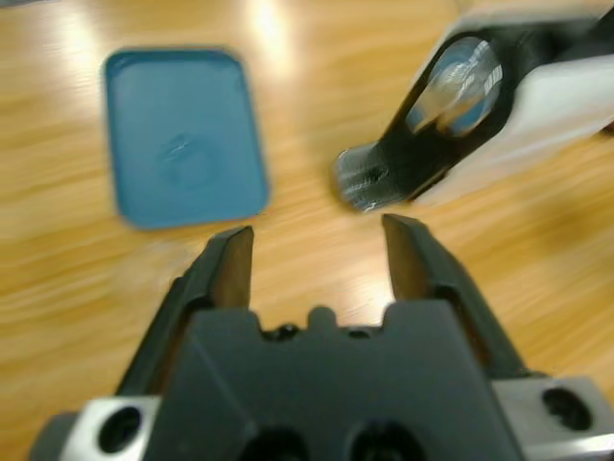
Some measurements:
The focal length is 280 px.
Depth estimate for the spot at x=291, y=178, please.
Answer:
0.362 meters
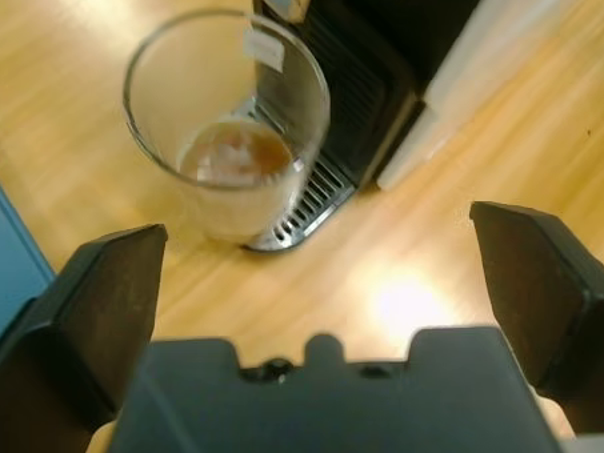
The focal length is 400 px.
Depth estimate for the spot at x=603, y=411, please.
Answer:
0.071 meters
